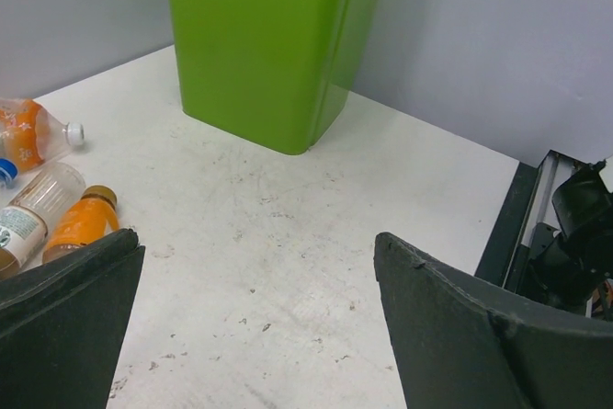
Question: how far is the hand from the bottles at <9, 234> at the finger tips
A. 7.9 inches
B. 43.8 inches
C. 24.7 inches
D. 14.0 inches
Answer: D.

